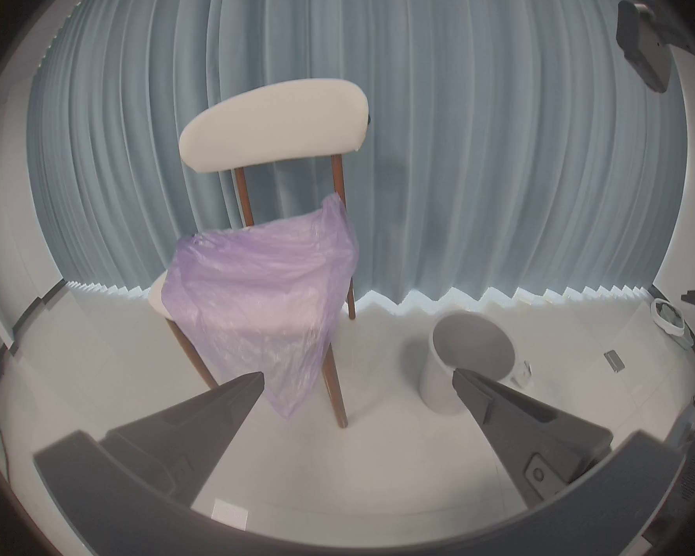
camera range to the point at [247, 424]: 475 mm
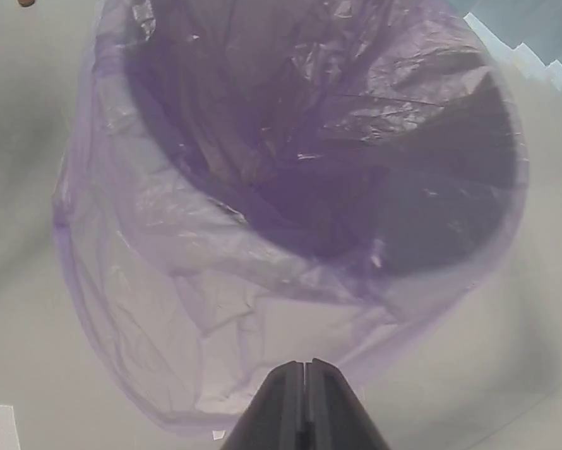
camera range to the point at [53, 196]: 300 mm
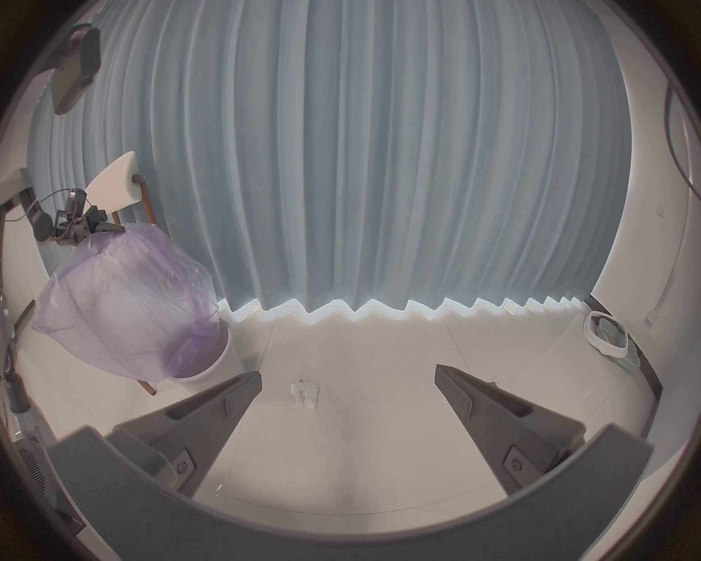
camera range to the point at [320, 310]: 909 mm
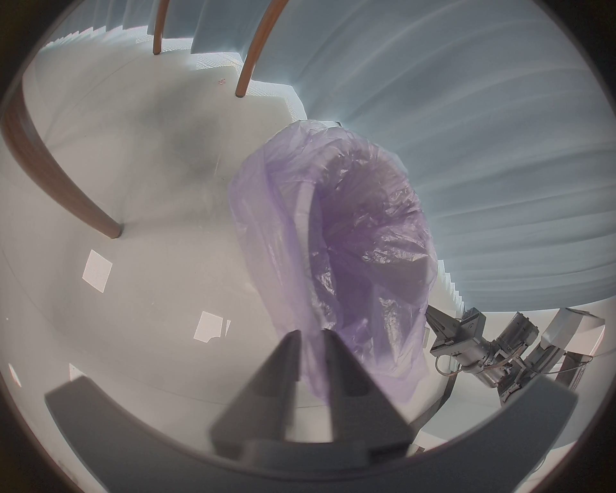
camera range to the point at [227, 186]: 303 mm
